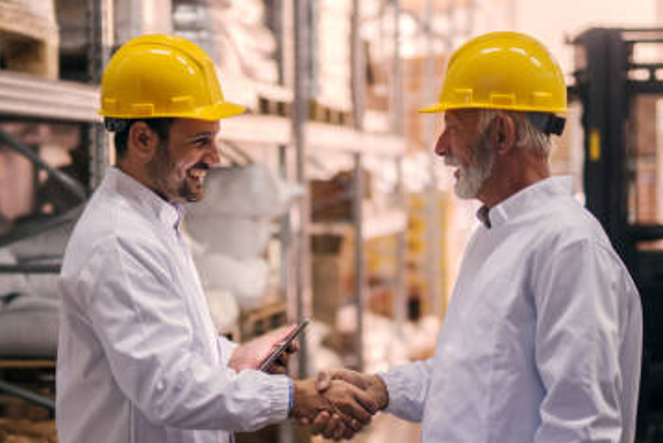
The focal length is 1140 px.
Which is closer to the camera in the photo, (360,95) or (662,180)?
(360,95)

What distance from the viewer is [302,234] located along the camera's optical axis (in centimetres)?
730

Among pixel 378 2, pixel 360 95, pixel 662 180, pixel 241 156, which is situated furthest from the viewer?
pixel 662 180

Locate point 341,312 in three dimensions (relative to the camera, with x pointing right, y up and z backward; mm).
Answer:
(80, -712, -8944)

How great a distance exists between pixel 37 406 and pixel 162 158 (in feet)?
6.94

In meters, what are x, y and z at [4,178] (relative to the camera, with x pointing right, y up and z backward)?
(-1.83, 0.24, -6.40)

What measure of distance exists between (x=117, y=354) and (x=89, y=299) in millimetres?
152

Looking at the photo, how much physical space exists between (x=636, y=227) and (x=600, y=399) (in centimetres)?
512

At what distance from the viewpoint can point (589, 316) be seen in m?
2.23

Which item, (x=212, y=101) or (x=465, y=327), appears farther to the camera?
(x=212, y=101)

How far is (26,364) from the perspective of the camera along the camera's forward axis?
180 inches

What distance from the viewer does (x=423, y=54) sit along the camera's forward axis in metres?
12.9

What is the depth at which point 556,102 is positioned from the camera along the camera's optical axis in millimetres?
2535

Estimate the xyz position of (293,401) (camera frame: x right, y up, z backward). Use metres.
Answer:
(-0.10, -0.45, -2.86)

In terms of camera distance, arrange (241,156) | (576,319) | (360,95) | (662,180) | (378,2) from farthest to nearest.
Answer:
(662,180), (378,2), (360,95), (241,156), (576,319)

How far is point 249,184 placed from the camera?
6.40m

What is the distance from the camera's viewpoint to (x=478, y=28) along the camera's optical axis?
1515 centimetres

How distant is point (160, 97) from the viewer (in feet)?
9.48

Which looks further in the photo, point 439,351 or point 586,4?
point 586,4

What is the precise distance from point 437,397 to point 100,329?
78 cm

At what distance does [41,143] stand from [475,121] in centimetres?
459

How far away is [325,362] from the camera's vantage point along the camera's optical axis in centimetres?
820

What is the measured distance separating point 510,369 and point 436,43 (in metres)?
12.1
